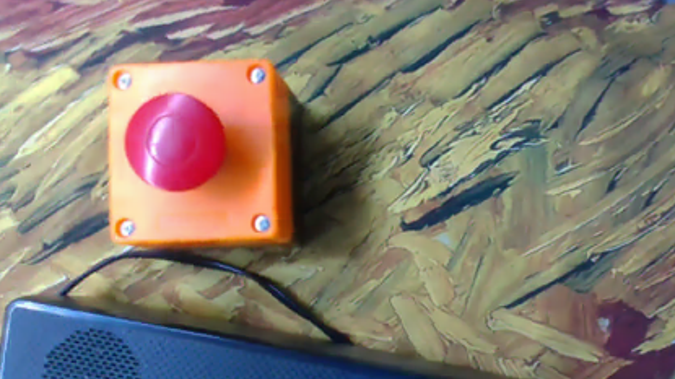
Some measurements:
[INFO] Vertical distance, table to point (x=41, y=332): 5.3 centimetres.
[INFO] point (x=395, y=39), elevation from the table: 0.0 centimetres.
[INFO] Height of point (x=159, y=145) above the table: 8.7 centimetres.
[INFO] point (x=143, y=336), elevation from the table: 5.3 centimetres.
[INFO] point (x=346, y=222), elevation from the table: 0.0 centimetres.
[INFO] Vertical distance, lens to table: 37.0 centimetres.
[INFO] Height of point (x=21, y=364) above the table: 5.2 centimetres.
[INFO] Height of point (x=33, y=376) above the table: 5.2 centimetres.
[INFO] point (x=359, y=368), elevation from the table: 5.2 centimetres.
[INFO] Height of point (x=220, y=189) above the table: 6.3 centimetres.
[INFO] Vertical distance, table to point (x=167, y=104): 8.7 centimetres.
